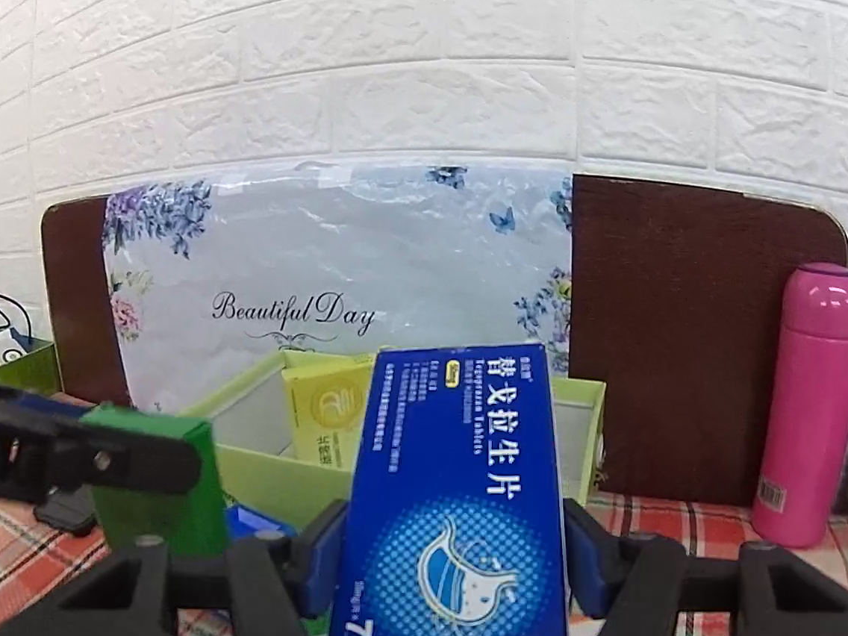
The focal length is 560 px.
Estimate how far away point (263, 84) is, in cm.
43.3
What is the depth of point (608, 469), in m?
0.43
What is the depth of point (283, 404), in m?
0.48
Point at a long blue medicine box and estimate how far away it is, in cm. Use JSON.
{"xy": [457, 490], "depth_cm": 12.9}
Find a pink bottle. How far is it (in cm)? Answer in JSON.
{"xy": [808, 400], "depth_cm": 31.6}
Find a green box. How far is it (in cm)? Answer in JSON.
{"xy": [169, 524], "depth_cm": 16.4}
